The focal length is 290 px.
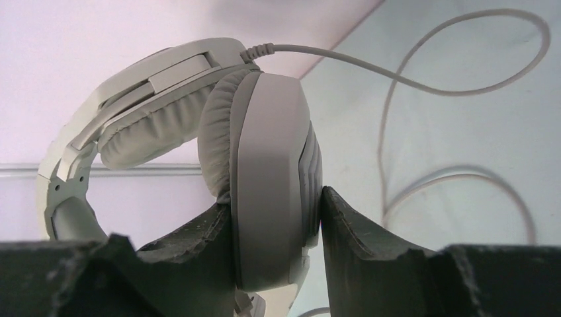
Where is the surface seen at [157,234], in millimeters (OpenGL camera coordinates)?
(-349, -210, -790)

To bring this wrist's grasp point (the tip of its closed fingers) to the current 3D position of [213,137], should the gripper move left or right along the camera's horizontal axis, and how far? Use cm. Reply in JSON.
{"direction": "left", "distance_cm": 2.7}

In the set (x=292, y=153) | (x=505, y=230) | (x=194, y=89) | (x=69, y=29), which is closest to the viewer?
(x=292, y=153)

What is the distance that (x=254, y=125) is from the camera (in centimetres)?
10.3

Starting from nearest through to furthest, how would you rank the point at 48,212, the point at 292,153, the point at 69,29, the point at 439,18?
the point at 292,153 → the point at 48,212 → the point at 439,18 → the point at 69,29

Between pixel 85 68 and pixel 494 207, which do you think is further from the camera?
pixel 85 68

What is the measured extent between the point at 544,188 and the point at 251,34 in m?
0.345

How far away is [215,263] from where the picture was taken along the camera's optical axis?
0.294 feet

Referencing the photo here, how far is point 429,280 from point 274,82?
9.0 cm

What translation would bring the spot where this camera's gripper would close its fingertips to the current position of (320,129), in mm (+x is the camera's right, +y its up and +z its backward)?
(58, 63, -289)

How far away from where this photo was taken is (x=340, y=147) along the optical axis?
40.1 cm

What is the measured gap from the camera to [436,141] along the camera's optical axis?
11.26 inches

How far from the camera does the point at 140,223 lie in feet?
2.548

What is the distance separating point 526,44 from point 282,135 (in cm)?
24.6

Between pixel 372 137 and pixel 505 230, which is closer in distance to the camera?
pixel 505 230

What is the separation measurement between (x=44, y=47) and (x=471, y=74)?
473 mm

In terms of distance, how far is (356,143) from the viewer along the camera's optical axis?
14.78 inches

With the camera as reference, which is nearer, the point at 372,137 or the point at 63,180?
the point at 63,180

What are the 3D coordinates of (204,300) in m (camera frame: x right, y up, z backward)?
(-0.021, -0.039, -0.077)

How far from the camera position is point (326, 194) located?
13.0 centimetres

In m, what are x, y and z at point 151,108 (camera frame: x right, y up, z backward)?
(-0.072, 0.028, -0.155)

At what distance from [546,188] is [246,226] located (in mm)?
243

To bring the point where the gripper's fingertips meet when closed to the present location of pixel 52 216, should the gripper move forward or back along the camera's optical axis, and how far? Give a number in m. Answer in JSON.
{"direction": "forward", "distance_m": 0.041}

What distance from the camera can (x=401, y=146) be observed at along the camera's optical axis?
320mm

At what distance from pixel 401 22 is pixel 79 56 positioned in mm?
403

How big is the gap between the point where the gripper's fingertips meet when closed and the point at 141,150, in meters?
0.089

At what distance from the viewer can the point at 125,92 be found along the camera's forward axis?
0.514 feet
